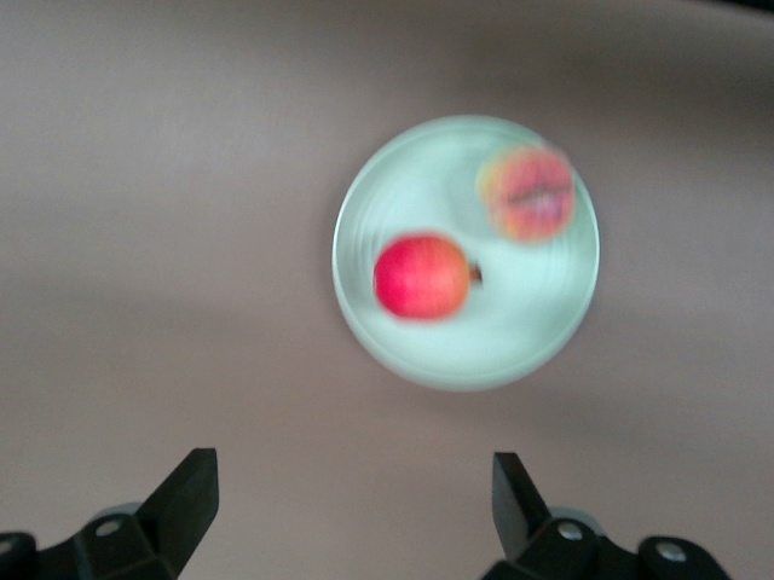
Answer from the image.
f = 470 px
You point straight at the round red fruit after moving 1.4 inches to the right and 1.9 inches up.
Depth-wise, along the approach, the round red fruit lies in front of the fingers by 8.1 inches.
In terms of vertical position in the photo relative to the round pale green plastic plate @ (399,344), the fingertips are further down.
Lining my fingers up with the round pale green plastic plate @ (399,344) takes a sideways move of 0.9 inches to the right.
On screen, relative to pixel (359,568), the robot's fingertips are higher.
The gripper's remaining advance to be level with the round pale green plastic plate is 10.3 inches.
